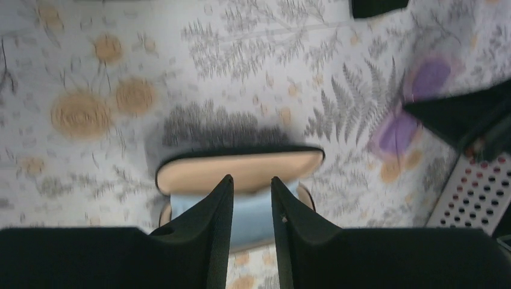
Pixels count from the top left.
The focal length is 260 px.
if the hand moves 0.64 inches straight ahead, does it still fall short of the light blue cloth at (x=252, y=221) yes
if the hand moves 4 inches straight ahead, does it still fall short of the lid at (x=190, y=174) no
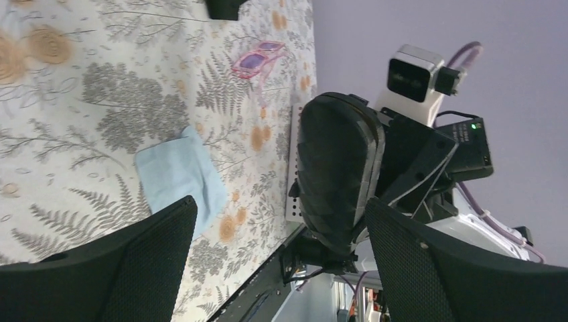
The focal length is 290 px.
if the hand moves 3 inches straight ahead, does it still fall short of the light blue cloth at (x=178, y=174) yes
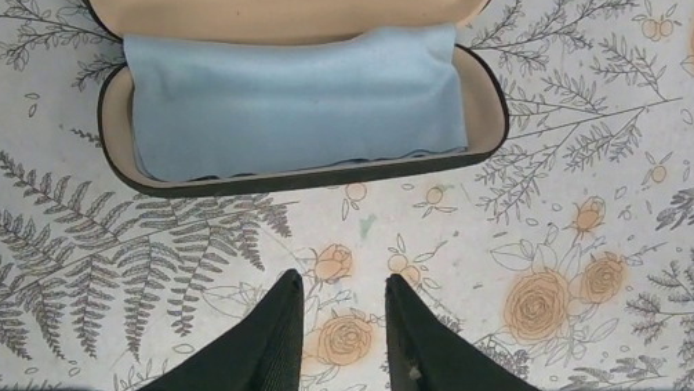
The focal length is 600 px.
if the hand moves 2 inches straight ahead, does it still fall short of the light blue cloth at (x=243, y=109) yes
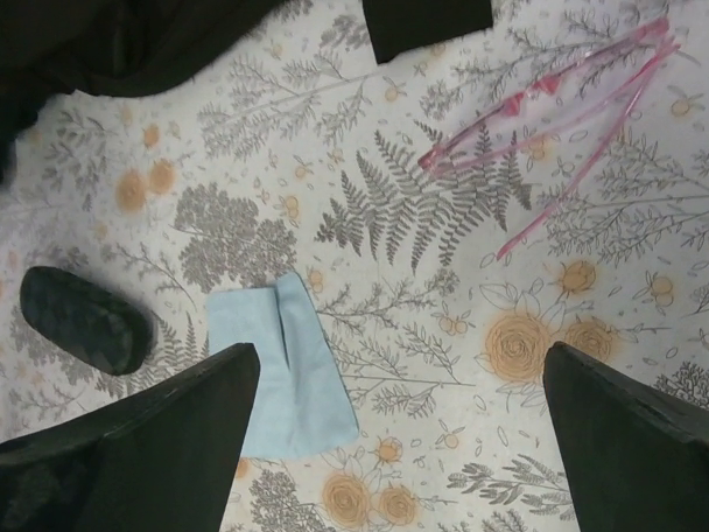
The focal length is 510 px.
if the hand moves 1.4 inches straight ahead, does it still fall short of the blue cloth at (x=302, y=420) yes
